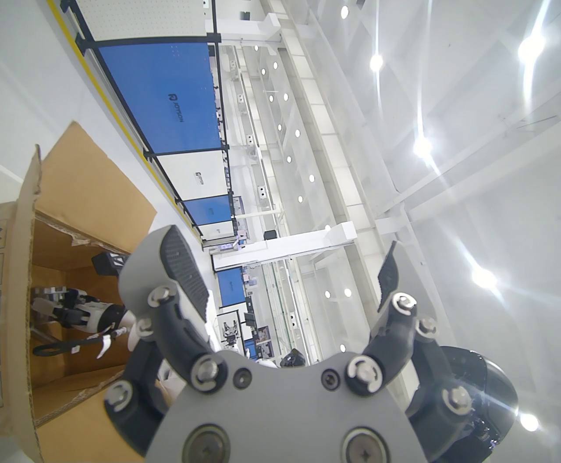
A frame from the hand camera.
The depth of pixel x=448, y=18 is 3.02 m.
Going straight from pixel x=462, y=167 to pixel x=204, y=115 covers 4.16 m.
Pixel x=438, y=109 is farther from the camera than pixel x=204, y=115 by 1.23 m.
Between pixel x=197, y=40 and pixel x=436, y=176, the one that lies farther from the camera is pixel x=436, y=176.
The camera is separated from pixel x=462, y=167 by 3.49 m.
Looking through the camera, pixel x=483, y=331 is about 3.47 m away.
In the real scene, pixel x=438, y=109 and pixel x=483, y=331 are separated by 4.07 m, point to point.
